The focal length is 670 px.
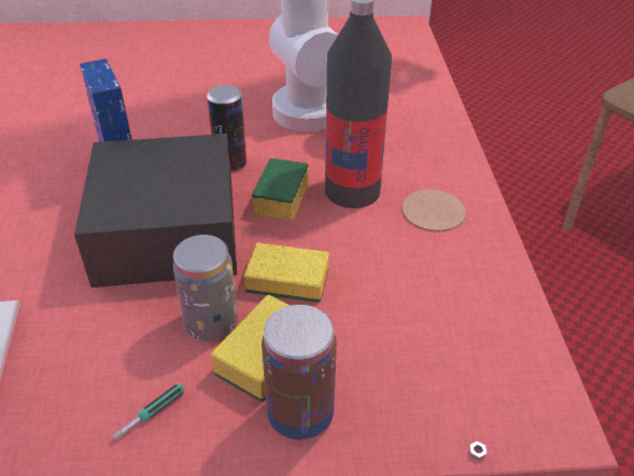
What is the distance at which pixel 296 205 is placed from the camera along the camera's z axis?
1008mm

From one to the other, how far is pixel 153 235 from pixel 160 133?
1.240 feet

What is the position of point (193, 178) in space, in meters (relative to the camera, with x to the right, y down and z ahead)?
(-0.170, -0.082, 0.920)

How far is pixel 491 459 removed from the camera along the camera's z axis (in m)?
0.72

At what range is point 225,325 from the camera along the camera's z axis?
2.691ft

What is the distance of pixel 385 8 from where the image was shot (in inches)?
60.13

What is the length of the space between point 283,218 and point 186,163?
16.4cm

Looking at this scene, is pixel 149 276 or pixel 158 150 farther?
pixel 158 150

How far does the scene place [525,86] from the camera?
2.69 metres

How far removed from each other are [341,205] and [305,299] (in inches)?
8.02

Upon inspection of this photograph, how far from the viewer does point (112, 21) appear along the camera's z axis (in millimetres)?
1510

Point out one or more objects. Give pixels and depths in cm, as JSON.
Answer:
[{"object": "screwdriver", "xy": [153, 408], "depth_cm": 74.6}, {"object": "box", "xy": [152, 206], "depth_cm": 87.5}, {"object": "coaster", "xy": [434, 210], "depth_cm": 101.7}, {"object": "sponge", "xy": [286, 273], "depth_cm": 87.5}]

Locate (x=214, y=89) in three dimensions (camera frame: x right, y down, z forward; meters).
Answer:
(-0.157, -0.227, 1.025)

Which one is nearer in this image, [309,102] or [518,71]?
[309,102]

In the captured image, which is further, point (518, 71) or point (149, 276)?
point (518, 71)

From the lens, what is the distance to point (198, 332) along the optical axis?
81.7 cm

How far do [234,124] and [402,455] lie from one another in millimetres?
559

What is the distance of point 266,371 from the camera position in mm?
675
